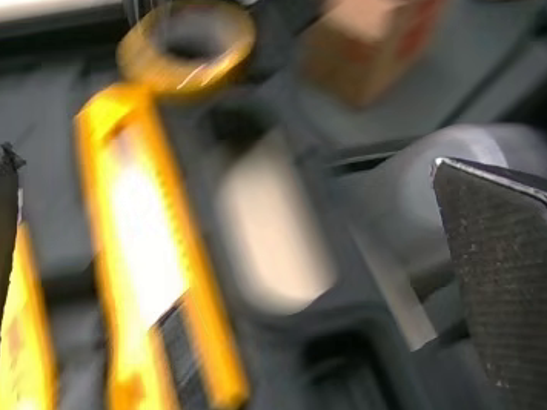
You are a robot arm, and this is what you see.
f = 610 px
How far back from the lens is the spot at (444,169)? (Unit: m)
0.102
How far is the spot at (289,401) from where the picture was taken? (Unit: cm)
17.9
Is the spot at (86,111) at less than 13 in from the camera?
Yes
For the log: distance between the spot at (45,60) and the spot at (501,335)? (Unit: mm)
202
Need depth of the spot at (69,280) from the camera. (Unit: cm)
18.8
